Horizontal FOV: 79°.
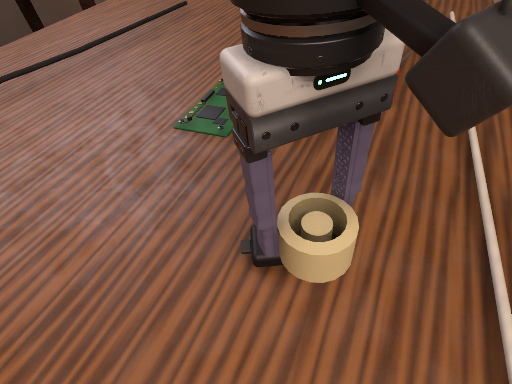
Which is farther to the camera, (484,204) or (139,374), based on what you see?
(484,204)

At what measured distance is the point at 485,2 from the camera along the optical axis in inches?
40.73

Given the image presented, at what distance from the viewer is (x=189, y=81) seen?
82.3 centimetres

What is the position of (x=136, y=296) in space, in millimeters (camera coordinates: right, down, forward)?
(-153, 134, 400)

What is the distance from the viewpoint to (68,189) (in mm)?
560

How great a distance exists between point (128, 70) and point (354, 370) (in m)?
0.931

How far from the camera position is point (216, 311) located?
0.376 m

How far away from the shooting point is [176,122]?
0.686 meters

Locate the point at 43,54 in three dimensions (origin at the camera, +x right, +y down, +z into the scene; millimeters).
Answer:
(-735, -475, 1077)

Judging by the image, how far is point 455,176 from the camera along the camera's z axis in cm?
49.5

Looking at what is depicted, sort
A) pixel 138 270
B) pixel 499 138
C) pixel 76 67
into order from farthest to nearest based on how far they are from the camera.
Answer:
pixel 76 67, pixel 499 138, pixel 138 270

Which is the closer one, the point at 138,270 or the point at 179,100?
the point at 138,270

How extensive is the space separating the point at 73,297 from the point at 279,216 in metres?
0.337

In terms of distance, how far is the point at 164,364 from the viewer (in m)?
0.340

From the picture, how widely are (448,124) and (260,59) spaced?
77 mm

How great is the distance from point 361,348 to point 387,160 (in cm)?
32.2

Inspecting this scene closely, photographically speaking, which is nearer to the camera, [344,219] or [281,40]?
[281,40]

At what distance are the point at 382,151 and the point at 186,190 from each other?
351 millimetres

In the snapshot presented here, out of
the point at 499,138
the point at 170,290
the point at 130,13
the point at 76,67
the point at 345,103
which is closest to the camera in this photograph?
the point at 345,103

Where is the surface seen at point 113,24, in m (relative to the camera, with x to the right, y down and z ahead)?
(-0.572, -0.672, 1.250)

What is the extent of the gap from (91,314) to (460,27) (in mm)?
447

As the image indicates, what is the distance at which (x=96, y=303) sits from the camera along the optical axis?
0.398 metres

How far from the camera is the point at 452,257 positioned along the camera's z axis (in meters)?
0.397
